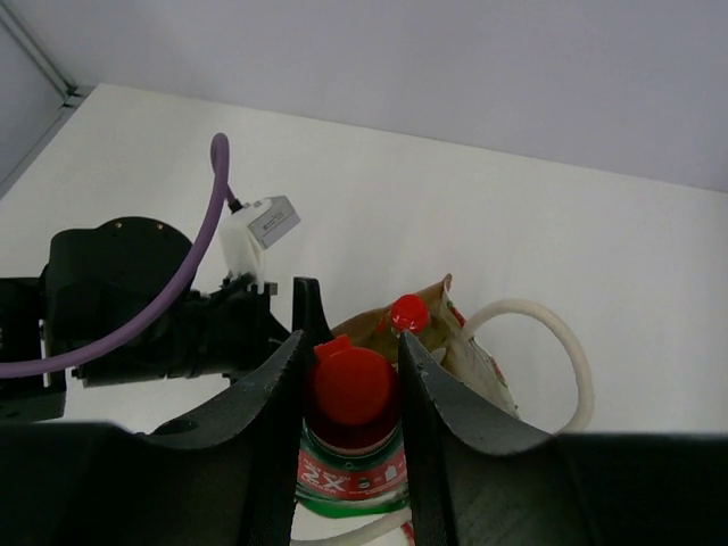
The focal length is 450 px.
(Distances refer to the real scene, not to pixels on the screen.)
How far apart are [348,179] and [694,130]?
17.64 inches

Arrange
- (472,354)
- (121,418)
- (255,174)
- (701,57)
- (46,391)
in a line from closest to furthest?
(46,391), (472,354), (701,57), (121,418), (255,174)

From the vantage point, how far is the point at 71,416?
538mm

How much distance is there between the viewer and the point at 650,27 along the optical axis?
45.6 cm

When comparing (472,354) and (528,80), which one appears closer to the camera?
(472,354)

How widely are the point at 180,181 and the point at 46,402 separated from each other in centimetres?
51.5

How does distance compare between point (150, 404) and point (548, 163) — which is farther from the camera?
point (548, 163)

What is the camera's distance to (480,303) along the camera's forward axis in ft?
1.83

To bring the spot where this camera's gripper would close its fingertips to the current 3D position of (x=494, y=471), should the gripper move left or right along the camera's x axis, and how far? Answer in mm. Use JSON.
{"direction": "right", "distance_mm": 18}

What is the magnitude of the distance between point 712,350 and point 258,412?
598 millimetres

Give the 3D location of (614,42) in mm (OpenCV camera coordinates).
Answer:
(273, -255, 479)

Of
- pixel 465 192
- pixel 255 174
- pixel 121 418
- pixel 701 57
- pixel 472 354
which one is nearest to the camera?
pixel 472 354

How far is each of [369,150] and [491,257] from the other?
25.9cm

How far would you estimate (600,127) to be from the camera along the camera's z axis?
576 millimetres

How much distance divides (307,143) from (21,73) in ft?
1.85

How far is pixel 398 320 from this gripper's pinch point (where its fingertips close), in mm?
213

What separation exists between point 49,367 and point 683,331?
61.1cm

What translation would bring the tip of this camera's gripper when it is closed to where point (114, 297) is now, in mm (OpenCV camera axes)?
(-126, -9, 81)

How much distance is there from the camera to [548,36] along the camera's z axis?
49.7cm

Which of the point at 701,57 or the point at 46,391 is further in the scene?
the point at 701,57

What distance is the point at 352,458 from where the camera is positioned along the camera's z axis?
0.406 feet

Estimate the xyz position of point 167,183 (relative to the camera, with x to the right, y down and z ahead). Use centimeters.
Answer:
(-31.2, -14.8, 70.4)

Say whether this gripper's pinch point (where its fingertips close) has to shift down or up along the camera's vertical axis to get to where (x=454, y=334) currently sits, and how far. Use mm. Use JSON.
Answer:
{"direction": "down", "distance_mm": 33}

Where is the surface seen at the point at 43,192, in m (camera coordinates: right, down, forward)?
(-0.524, -0.138, 0.721)

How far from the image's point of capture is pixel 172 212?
676mm

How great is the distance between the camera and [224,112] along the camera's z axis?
773mm

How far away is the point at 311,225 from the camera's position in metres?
0.64
